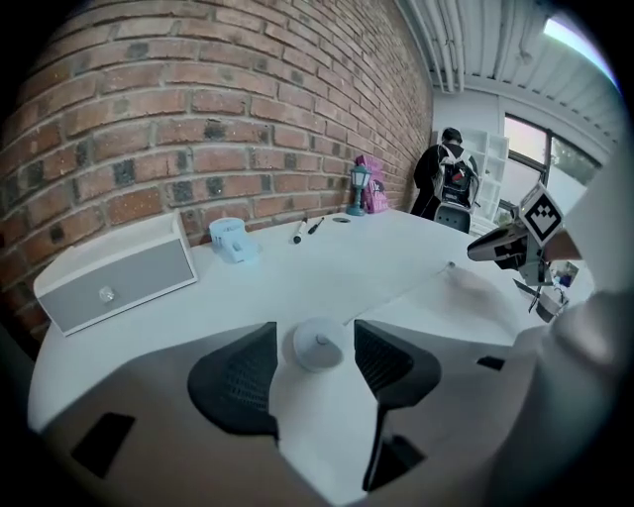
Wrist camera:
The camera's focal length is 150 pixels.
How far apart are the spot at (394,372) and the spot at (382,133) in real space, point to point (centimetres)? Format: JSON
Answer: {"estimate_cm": 94.5}
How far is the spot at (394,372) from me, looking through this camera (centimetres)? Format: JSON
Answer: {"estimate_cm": 5.2}
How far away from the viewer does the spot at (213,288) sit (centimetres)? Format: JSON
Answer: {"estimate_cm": 17.1}
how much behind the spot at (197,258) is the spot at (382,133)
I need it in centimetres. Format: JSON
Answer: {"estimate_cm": 40.0}
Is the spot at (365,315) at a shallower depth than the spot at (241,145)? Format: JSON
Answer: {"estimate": true}
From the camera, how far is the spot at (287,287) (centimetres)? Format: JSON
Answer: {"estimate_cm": 18.9}
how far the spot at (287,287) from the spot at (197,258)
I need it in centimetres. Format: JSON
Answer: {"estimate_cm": 18.0}
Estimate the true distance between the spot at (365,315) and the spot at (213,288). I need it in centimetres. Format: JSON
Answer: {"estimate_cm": 19.1}
